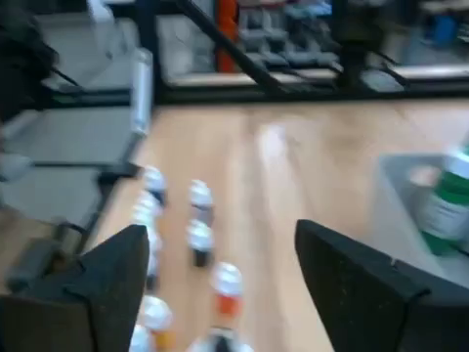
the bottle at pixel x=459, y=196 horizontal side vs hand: Right
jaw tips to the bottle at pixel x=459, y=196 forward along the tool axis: 13.0 cm
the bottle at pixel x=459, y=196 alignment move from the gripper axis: Right by 19.7 cm / down by 4.4 cm
